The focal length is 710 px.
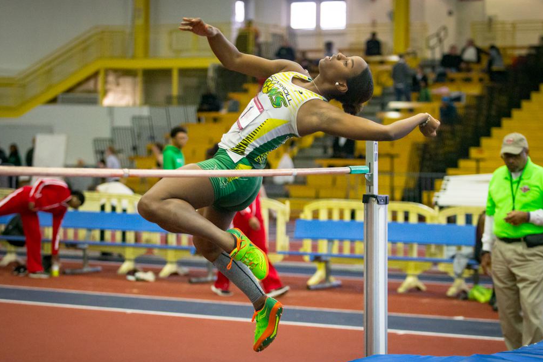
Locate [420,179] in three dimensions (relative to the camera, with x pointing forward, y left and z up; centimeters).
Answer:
(1560, -325, 2)

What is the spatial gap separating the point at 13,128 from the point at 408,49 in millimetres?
13108

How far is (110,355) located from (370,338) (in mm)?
2247

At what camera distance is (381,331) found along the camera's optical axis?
13.3 ft

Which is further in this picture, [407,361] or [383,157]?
[383,157]

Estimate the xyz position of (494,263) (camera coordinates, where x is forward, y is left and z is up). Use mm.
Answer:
(5576, -1743, -647)

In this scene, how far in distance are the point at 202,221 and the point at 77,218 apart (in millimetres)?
6532

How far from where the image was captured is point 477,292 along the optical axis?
26.4 feet

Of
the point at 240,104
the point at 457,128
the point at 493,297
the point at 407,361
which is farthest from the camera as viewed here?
the point at 240,104

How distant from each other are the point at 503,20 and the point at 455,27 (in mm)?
1653

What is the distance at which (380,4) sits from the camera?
25891 millimetres

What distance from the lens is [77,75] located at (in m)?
23.6

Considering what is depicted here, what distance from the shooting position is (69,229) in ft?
36.2

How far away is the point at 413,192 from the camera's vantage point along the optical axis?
15535 millimetres

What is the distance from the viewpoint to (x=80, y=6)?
24.6 m

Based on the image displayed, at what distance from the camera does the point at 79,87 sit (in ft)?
79.0

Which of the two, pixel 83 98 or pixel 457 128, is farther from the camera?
pixel 83 98

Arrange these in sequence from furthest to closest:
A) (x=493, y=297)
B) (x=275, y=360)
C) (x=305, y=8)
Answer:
(x=305, y=8), (x=493, y=297), (x=275, y=360)

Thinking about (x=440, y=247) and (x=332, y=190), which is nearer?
(x=440, y=247)

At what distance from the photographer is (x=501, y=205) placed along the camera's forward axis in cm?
552

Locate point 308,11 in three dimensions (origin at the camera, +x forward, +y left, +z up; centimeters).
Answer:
(2660, -138, 633)

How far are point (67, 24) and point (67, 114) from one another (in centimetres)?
367

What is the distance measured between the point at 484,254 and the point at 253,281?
2.53 metres
